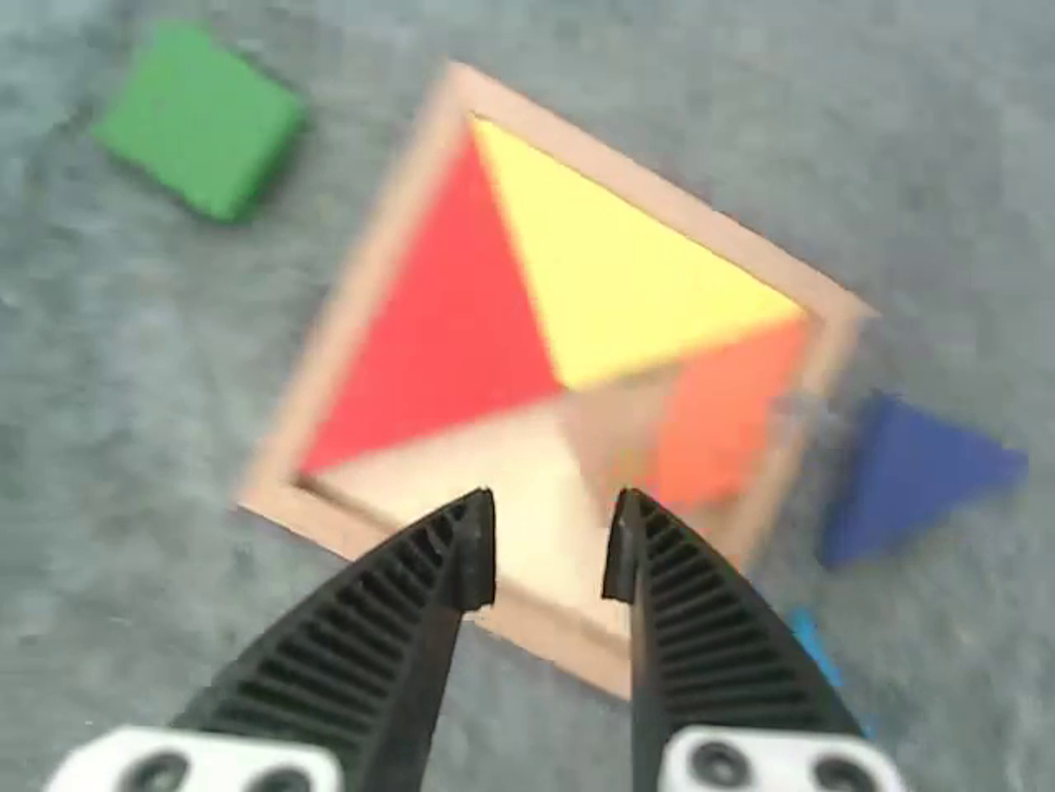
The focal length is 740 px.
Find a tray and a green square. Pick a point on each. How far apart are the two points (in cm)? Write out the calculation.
Tray: at (360, 301), depth ~ 19.4 cm
Green square: at (200, 116), depth ~ 18.9 cm
Gap across the image ~ 6.1 cm
Depth gap = 19.4 - 18.9 = 0.5 cm
Straight-line distance = sqrt(gap across the image**2 + depth gap**2) = sqrt(6.1**2 + 0.5**2) = 6.1 cm
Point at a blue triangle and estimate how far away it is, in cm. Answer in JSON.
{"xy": [907, 471], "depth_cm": 21.1}
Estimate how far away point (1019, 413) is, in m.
0.220
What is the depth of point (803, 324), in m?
0.209
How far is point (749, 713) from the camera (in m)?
0.084
